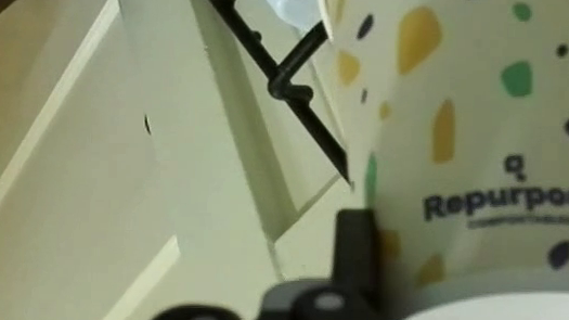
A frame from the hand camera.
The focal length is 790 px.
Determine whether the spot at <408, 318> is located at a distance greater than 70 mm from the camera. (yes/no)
Yes.
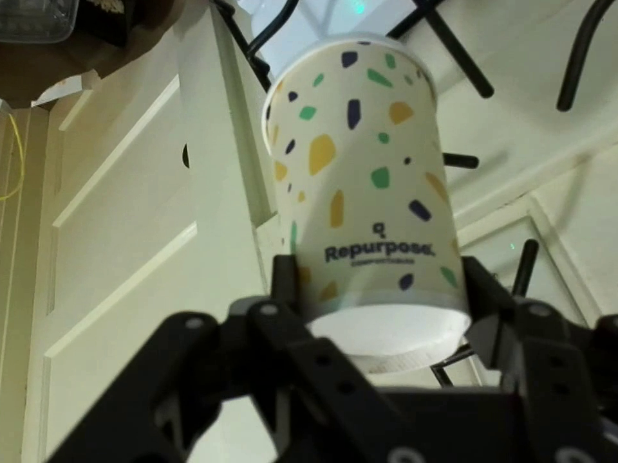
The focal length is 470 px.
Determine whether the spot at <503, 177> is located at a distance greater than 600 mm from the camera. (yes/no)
No.
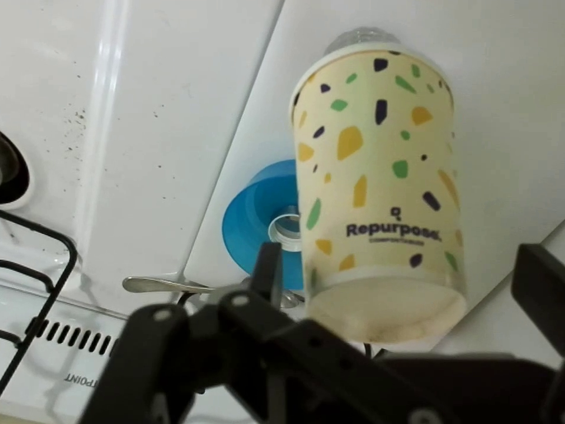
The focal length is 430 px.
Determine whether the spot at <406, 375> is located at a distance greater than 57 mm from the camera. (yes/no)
Yes.
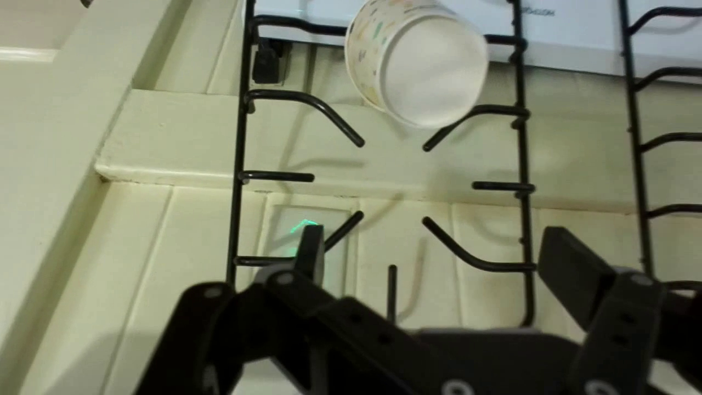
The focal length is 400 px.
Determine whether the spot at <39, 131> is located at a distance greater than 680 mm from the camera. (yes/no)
No.
